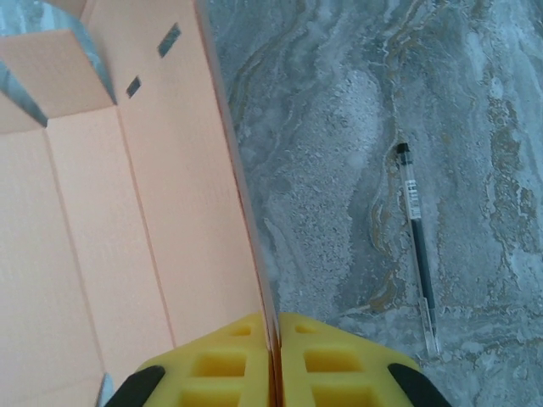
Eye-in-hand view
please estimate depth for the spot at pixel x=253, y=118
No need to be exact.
Approx. 21 centimetres

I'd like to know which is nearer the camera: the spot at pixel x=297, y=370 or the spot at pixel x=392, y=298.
The spot at pixel x=297, y=370

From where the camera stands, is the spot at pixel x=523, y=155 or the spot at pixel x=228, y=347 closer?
The spot at pixel x=228, y=347

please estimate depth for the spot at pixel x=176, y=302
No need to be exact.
Approx. 17 centimetres

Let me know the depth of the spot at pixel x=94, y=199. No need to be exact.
Approx. 18 centimetres

